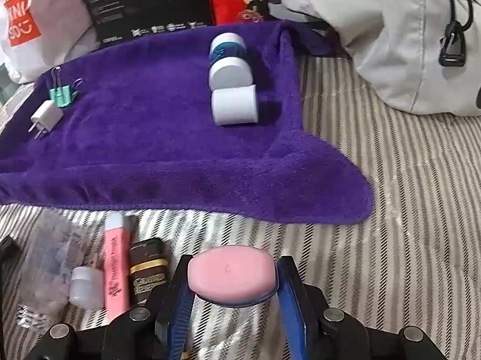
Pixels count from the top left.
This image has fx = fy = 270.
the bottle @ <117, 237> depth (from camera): 16 centimeters
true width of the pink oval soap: 3 centimeters
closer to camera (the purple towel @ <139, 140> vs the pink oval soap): the pink oval soap
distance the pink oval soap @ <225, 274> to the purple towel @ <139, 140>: 16 centimeters
